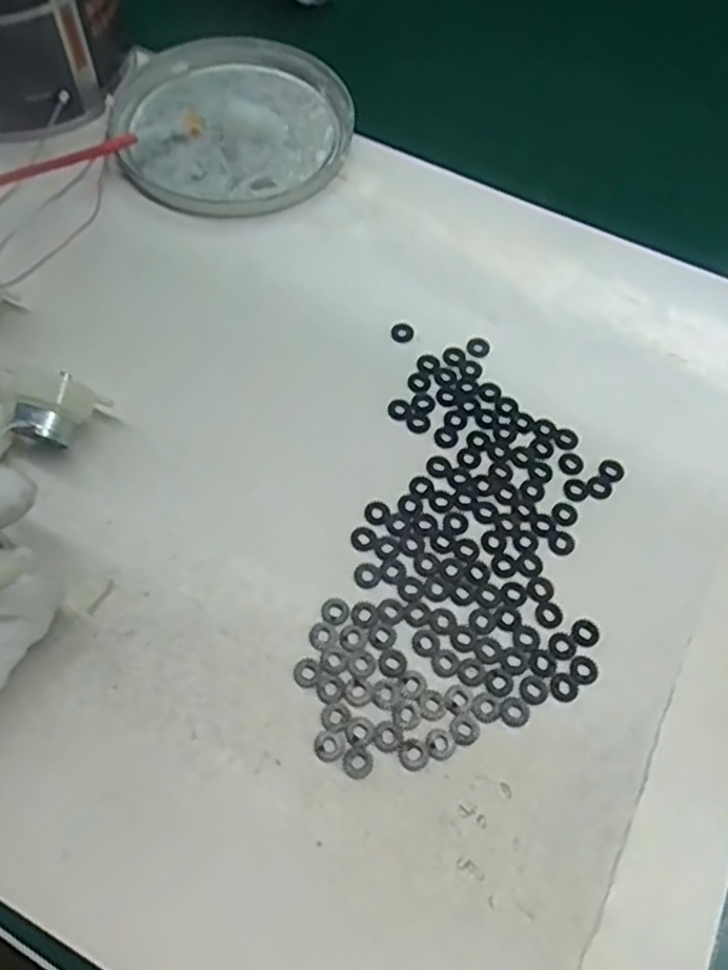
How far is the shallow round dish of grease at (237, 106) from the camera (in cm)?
40.8
